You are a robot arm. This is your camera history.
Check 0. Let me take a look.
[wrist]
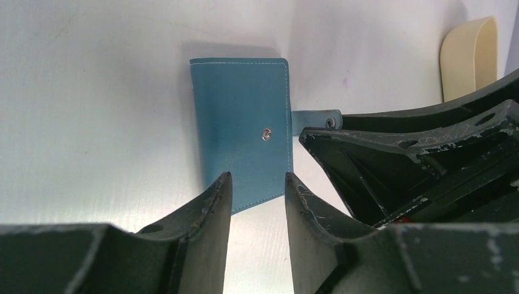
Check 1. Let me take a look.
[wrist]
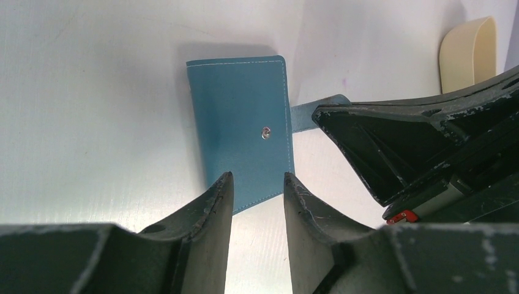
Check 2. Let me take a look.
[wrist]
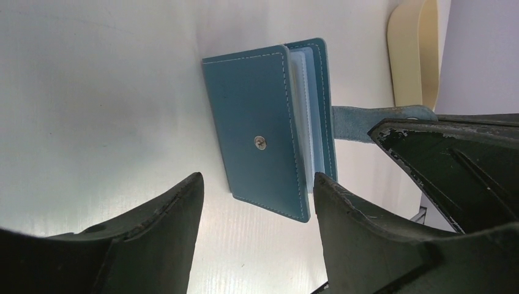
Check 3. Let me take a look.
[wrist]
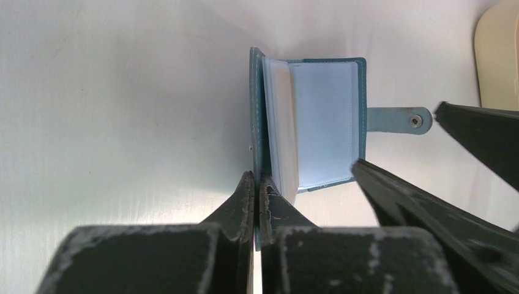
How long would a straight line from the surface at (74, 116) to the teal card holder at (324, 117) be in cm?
15.6cm
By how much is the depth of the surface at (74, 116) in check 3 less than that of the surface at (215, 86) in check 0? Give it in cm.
3.7cm
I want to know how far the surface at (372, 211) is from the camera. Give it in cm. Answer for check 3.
27.5cm
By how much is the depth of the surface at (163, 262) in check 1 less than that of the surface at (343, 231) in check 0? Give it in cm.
2.1cm
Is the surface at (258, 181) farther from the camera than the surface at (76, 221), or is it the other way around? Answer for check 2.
the surface at (258, 181)
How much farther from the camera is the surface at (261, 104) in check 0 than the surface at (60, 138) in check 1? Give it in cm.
5.5cm
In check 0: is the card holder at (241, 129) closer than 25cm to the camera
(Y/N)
Y
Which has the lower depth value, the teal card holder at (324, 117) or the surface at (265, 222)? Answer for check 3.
the surface at (265, 222)
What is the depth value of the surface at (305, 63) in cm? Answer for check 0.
22.7cm
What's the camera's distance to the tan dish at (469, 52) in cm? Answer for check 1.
34.9cm
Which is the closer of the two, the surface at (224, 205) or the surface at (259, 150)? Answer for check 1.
the surface at (224, 205)
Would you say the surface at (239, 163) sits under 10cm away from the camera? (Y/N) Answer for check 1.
N
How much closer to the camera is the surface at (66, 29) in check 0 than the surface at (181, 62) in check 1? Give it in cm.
3.6cm
